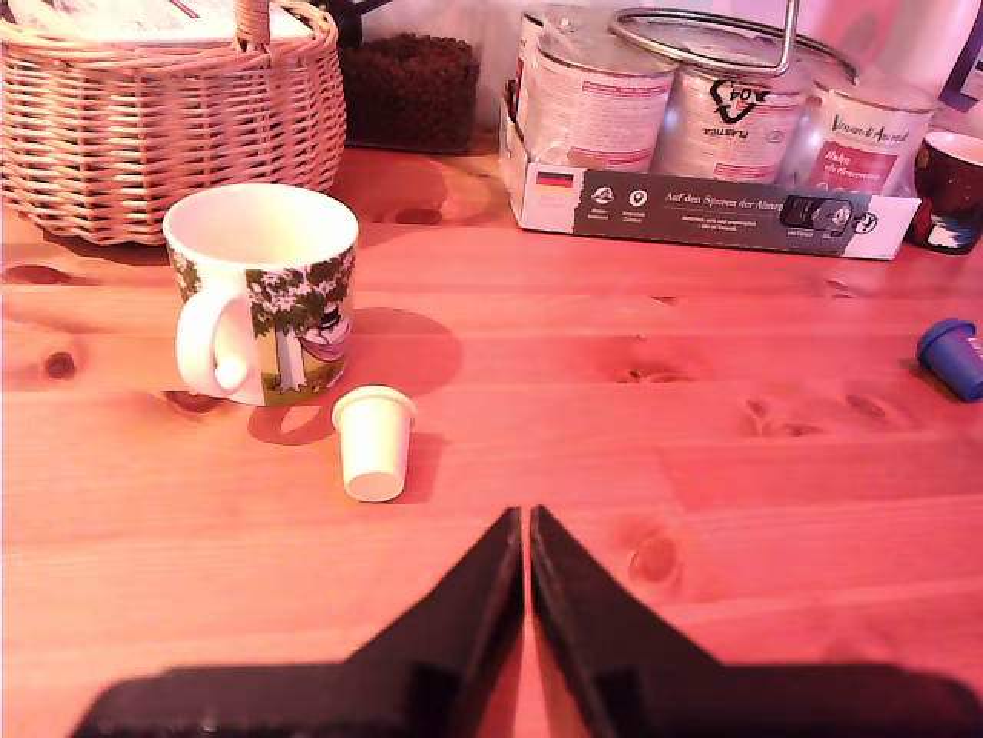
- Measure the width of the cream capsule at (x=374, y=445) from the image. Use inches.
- 1.1 inches or so.
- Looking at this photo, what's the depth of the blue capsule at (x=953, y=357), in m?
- Maybe 0.416 meters.
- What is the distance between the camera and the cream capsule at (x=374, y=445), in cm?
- Depth: 28.5 centimeters.
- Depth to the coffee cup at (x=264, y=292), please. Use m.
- Roughly 0.287 meters.
